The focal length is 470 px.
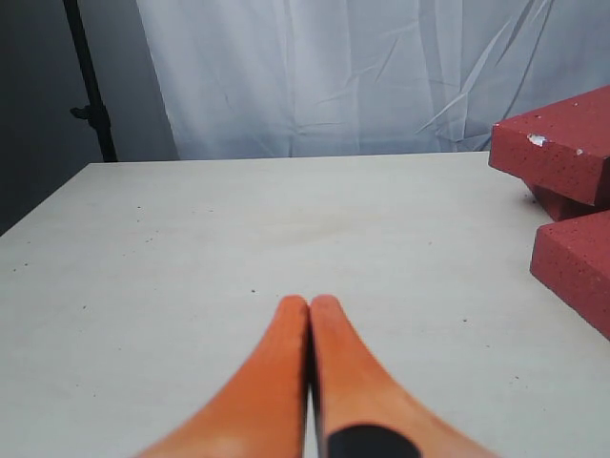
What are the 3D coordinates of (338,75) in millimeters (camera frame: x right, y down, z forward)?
(50, -186, 664)

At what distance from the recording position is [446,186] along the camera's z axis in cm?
58.4

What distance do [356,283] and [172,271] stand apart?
0.184m

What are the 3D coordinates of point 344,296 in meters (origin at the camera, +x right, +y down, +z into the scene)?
(0.036, 0.079, 0.417)

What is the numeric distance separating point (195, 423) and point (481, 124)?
689 mm

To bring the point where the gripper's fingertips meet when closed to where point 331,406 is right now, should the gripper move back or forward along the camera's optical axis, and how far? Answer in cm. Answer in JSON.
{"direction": "back", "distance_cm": 4.9}

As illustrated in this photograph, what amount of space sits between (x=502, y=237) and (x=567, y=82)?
11.94 inches

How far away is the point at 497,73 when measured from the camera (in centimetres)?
64.6

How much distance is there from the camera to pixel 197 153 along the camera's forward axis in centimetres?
74.2

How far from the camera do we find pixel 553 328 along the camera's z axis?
36.7 cm

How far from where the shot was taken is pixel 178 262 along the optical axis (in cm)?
48.1

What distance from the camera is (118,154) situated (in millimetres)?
764

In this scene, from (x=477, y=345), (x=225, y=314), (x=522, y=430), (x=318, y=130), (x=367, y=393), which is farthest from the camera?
(x=318, y=130)

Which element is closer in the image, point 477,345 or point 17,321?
point 477,345

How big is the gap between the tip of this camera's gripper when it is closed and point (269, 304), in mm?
301

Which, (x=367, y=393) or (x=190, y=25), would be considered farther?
(x=190, y=25)

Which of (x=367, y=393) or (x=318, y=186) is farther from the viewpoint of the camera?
(x=318, y=186)

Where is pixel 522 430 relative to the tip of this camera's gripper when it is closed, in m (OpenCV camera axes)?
(0.135, 0.107, 0.175)

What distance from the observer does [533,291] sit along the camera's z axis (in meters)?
0.405

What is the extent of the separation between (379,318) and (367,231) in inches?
5.32

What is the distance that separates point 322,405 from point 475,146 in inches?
26.76

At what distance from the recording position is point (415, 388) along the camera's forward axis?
32.7 centimetres

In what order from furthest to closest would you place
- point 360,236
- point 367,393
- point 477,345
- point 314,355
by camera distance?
point 360,236 > point 477,345 > point 314,355 > point 367,393

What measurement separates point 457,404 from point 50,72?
725 mm

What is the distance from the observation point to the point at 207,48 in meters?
0.659

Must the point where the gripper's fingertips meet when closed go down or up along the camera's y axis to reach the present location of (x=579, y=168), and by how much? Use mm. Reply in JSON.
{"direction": "up", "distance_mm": 66}

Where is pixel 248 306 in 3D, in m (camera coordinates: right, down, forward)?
(-0.049, 0.087, 0.413)
